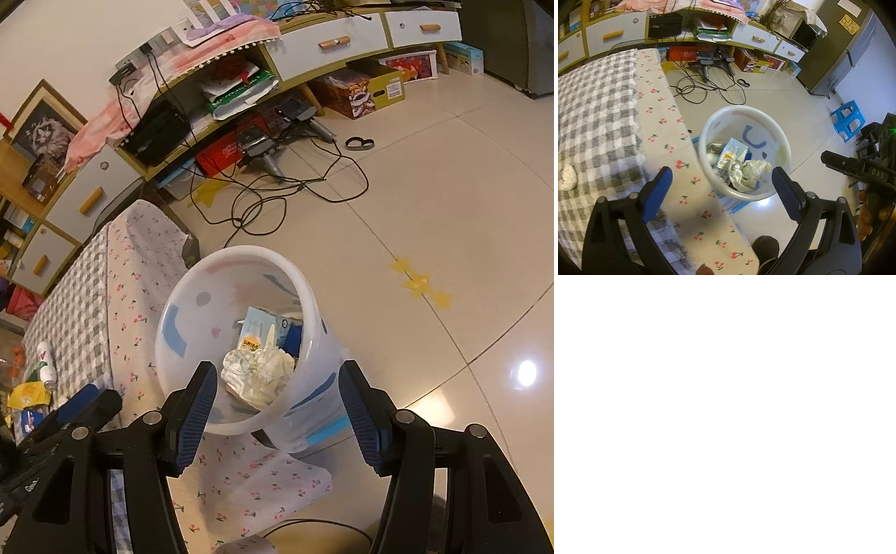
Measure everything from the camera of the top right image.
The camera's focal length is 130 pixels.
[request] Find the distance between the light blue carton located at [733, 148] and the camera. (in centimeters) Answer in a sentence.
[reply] Relative to the camera, the light blue carton located at [733, 148] sits at a depth of 30.4cm.
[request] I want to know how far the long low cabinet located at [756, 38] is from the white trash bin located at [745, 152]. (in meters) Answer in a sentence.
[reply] The long low cabinet located at [756, 38] and the white trash bin located at [745, 152] are 0.916m apart.
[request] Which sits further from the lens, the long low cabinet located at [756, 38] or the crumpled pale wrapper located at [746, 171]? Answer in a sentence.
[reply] Out of the crumpled pale wrapper located at [746, 171] and the long low cabinet located at [756, 38], the one further from the camera is the long low cabinet.
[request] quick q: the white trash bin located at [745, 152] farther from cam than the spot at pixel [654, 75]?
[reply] Yes
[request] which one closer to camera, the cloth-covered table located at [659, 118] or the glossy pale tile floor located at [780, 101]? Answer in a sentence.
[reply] Between the cloth-covered table located at [659, 118] and the glossy pale tile floor located at [780, 101], the one closer to the camera is the cloth-covered table.
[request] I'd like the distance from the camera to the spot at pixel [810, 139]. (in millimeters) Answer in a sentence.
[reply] From the viewpoint of this photo, the spot at pixel [810, 139] is 819mm away.
